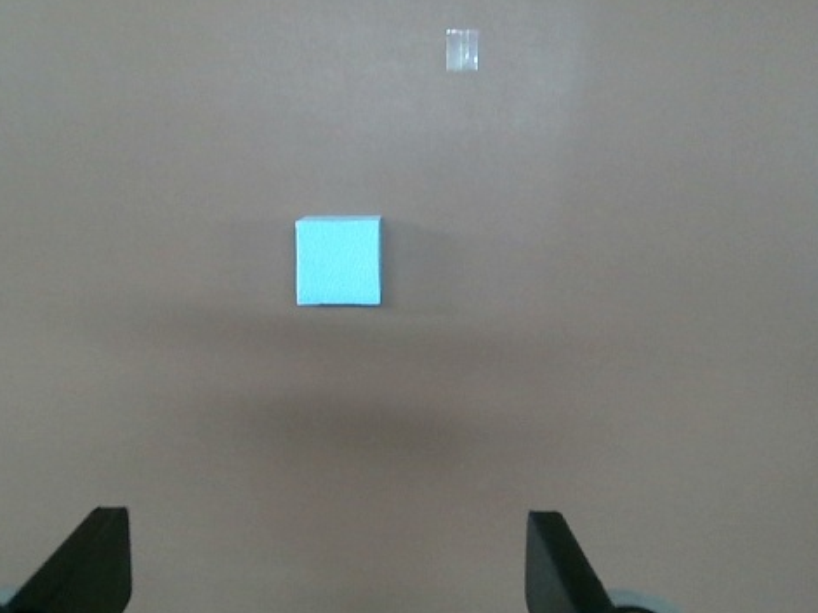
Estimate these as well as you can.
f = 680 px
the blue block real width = 5.9 cm
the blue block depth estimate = 48.2 cm
